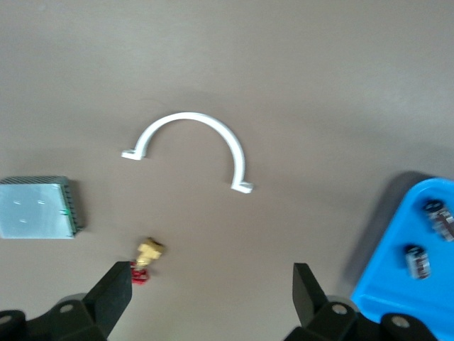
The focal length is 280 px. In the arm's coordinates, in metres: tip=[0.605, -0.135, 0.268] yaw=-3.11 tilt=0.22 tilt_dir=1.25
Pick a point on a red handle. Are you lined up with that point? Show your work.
Red handle: pixel (141, 275)
Spot straight below the gripper: (234, 166)
Gap right in the picture ≈ -0.168 m
Gap up in the picture ≈ -0.202 m
Picture right, in the arm's axes = (cos(yaw), sin(yaw)) = (cos(-3.11), sin(-3.11)) = (-1.000, -0.032)
Picture up, in the arm's axes = (-sin(yaw), cos(yaw)) = (0.032, -1.000)
Move = gap right × picture right + gap up × picture up = -0.168 × (-1.000, -0.032) + (-0.202) × (0.032, -1.000) = (0.162, 0.207) m
Target = tip + move = (0.605, -0.135) + (0.162, 0.207) = (0.767, 0.072) m
Distance to move = √(0.162² + 0.207²) = 0.263 m
Lined up (within 0.02 m)? 0.263 ≥ 0.02, so no
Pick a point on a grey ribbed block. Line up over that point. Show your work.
Grey ribbed block: pixel (35, 207)
Spot straight below the gripper: (234, 166)
Gap right in the picture ≈ -0.319 m
Gap up in the picture ≈ -0.063 m
Picture right, in the arm's axes = (cos(yaw), sin(yaw)) = (cos(-3.11), sin(-3.11)) = (-1.000, -0.032)
Picture up, in the arm's axes = (-sin(yaw), cos(yaw)) = (0.032, -1.000)
Move = gap right × picture right + gap up × picture up = -0.319 × (-1.000, -0.032) + (-0.063) × (0.032, -1.000) = (0.317, 0.073) m
Target = tip + move = (0.605, -0.135) + (0.317, 0.073) = (0.922, -0.062) m
Distance to move = √(0.317² + 0.073²) = 0.325 m
Lined up before the move (within 0.02 m)? 0.325 ≥ 0.02, so no
